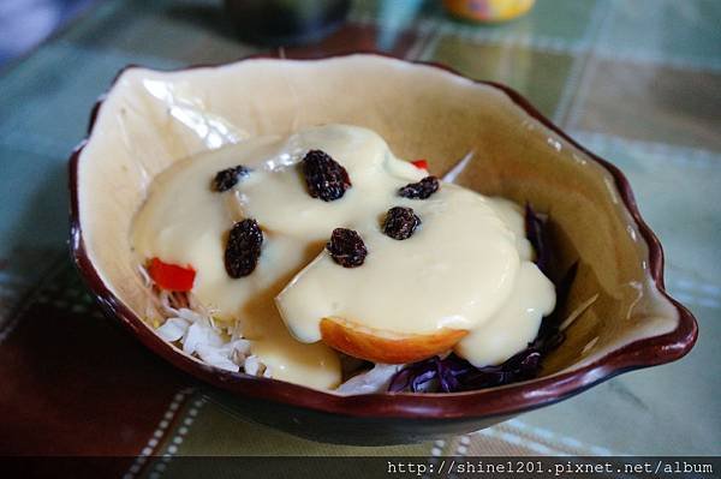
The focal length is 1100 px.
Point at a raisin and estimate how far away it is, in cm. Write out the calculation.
Position in the image: (243, 247)
Endpoints: (236, 276), (250, 219)
Size in the image = √((250 − 236)² + (276 − 219)²) = 59 px
Physical size ≈ 1.5 cm
Depth = focal length × physical size ÷ size in the image = 1100 × 1.5 ÷ 59 = 28.0 cm
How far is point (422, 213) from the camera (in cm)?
27.0
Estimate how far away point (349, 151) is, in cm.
28.8
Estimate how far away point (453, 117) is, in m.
0.32
